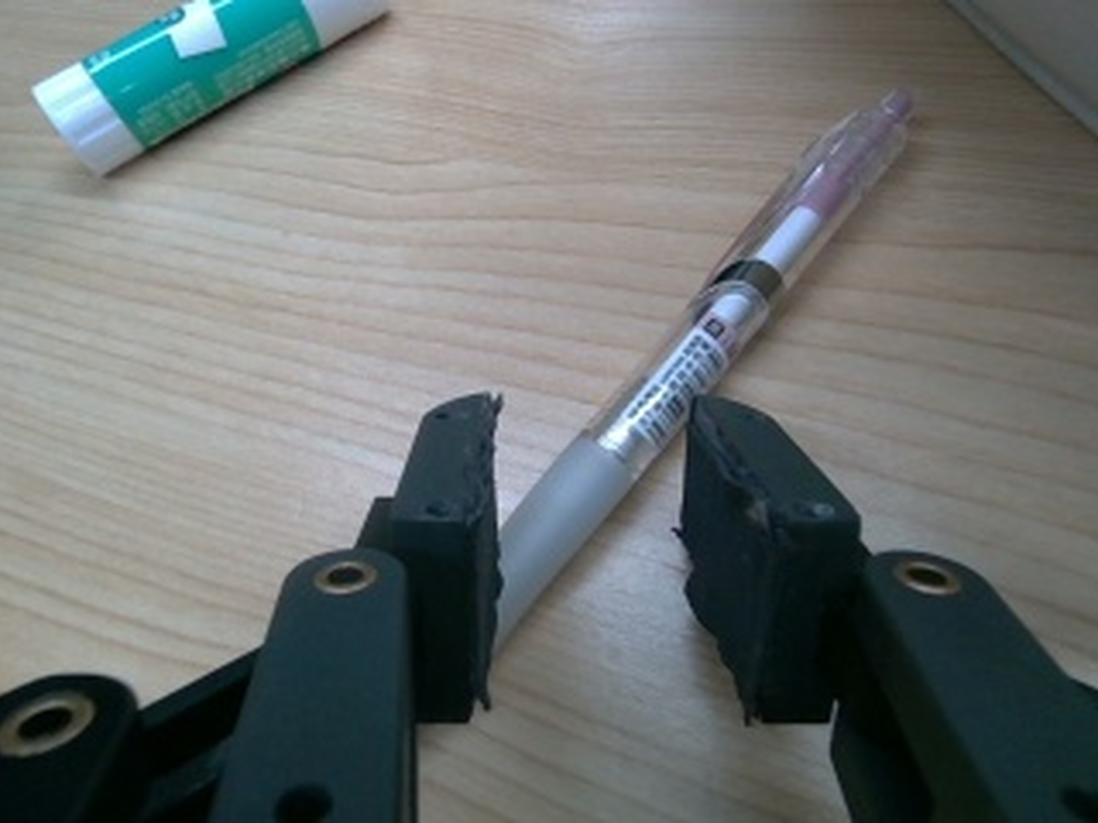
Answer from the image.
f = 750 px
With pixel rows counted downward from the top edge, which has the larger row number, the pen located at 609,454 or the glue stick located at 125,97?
the pen
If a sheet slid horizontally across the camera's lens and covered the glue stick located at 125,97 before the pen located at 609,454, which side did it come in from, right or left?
left
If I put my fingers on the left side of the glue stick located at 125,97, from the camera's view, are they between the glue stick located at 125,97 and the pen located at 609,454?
no
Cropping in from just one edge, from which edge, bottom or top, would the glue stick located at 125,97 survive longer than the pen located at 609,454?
bottom
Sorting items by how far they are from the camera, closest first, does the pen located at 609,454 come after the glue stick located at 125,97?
no
